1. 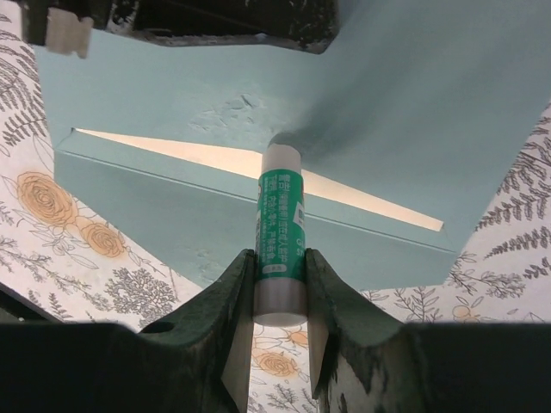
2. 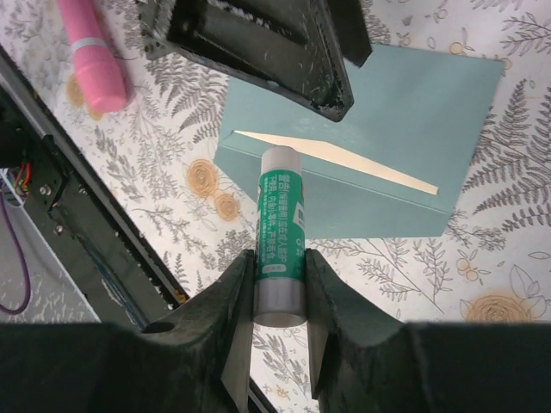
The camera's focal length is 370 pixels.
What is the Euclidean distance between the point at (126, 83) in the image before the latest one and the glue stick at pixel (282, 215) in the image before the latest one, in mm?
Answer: 100 mm
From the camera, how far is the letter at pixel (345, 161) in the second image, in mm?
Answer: 311 mm
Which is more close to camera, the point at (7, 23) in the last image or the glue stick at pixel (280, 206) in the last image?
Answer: the glue stick at pixel (280, 206) in the last image
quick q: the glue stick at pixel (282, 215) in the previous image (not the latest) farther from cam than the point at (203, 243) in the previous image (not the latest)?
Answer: no
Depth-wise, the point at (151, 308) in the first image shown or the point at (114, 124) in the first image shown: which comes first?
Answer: the point at (114, 124) in the first image shown
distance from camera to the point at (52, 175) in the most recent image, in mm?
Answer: 492 mm
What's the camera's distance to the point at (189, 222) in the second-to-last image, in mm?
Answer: 213 mm
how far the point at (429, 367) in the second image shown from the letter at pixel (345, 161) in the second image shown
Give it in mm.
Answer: 287 mm
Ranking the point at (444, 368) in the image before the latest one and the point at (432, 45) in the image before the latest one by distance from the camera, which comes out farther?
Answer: the point at (432, 45) in the image before the latest one
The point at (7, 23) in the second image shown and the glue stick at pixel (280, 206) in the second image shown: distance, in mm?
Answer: 569 mm
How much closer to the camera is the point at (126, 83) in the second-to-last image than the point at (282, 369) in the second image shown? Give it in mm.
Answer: 199 mm
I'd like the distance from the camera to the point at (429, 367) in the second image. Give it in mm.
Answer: 32 mm
